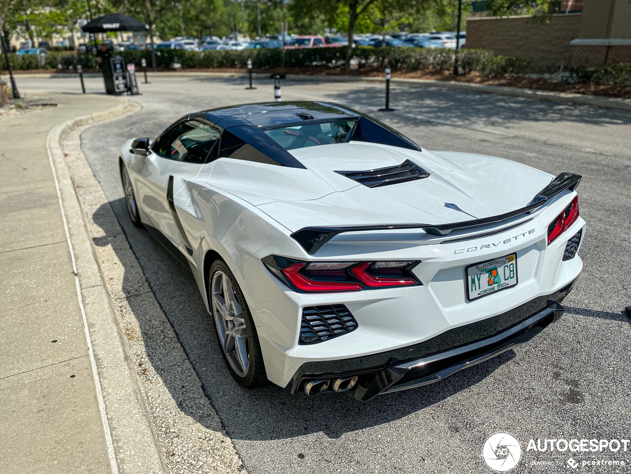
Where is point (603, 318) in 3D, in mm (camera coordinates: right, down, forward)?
(2037, 573, 3648)

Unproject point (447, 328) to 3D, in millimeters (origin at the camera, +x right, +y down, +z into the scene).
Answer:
(627, 432, 2441)

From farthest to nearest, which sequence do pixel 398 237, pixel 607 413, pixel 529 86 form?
pixel 529 86 > pixel 607 413 > pixel 398 237

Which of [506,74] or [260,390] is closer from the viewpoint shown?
[260,390]

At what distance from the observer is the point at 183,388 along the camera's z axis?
3.11m

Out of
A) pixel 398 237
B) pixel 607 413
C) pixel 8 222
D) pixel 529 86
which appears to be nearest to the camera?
pixel 398 237

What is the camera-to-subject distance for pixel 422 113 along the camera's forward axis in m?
13.1

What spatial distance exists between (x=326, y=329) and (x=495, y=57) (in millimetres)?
21086

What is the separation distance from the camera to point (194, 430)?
109 inches

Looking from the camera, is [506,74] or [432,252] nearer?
[432,252]

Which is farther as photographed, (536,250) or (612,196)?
(612,196)

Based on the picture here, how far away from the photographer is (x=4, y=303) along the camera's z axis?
394 cm

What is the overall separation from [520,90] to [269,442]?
16.1m

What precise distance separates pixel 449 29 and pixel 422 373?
6774 centimetres

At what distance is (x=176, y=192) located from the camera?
3803 millimetres

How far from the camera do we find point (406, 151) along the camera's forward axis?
12.2ft

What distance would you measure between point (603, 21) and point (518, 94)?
6.59 metres

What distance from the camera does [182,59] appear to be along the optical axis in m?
31.9

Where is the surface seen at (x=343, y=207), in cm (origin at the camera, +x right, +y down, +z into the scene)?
(15, -16, 273)

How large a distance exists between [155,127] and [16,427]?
10149mm

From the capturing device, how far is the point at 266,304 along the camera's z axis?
250cm

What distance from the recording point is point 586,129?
1068 cm

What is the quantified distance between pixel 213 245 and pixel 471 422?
5.73 feet
